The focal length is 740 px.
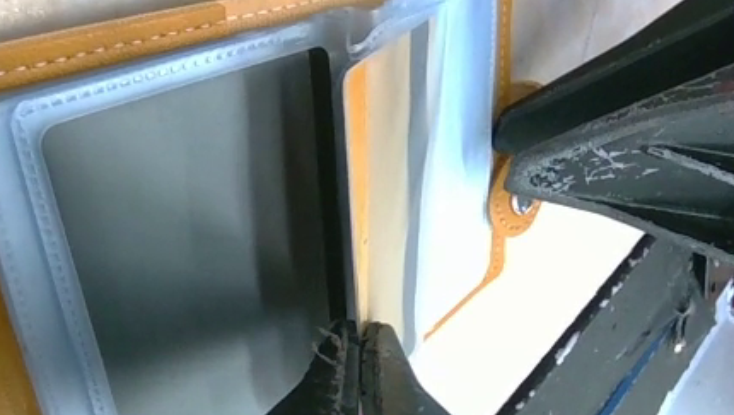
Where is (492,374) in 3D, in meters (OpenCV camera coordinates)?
(0.044, 0.059, 0.258)

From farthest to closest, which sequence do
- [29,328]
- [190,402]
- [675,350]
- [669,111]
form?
[675,350], [669,111], [190,402], [29,328]

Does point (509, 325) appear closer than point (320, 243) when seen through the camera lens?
No

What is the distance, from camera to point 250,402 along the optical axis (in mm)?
160

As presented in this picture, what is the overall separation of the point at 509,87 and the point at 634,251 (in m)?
0.155

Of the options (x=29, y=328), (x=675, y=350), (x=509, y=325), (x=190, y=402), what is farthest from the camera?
(x=675, y=350)

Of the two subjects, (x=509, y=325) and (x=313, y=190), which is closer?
(x=313, y=190)

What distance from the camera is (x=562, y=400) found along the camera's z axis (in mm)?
304

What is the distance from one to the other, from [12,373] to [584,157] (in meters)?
0.139

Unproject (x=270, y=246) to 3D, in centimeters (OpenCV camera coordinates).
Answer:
(-2.0, 0.8, 15.4)

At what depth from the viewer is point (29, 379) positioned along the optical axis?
4.69 inches

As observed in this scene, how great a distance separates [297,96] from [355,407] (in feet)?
0.231

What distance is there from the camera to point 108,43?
119 millimetres

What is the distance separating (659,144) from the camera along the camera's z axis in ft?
0.608

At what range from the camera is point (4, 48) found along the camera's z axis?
0.108 meters

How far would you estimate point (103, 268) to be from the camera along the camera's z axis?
124 mm

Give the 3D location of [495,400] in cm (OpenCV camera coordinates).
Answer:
(4.7, 7.0, 26.4)

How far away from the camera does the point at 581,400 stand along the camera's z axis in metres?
0.319

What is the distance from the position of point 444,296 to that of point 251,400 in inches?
2.74

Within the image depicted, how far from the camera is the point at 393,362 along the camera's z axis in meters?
0.119

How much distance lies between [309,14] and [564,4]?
115 millimetres

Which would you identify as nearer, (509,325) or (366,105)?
(366,105)
